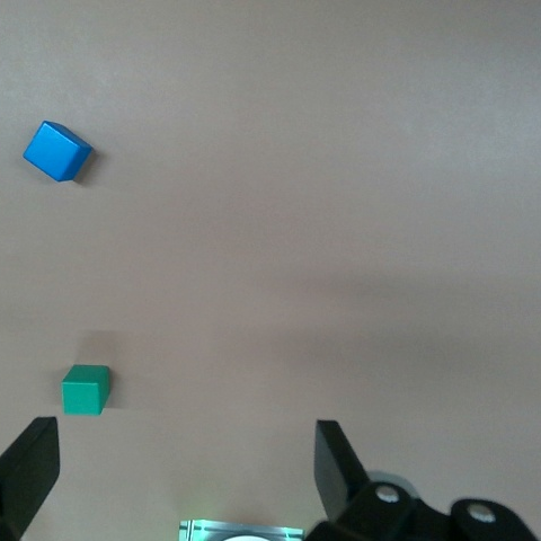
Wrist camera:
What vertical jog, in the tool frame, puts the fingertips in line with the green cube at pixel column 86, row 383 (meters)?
Down 0.133 meters.
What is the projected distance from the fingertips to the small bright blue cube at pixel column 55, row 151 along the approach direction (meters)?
0.347 meters.
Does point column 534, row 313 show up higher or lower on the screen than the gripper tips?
Higher.
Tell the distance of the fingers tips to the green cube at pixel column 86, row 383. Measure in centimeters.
44.8 centimeters.
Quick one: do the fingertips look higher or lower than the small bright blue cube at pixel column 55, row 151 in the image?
Lower.
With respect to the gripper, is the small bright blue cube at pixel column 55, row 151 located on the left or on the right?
Left.
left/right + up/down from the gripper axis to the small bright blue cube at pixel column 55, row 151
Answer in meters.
Left 0.171 meters, then up 0.157 meters.
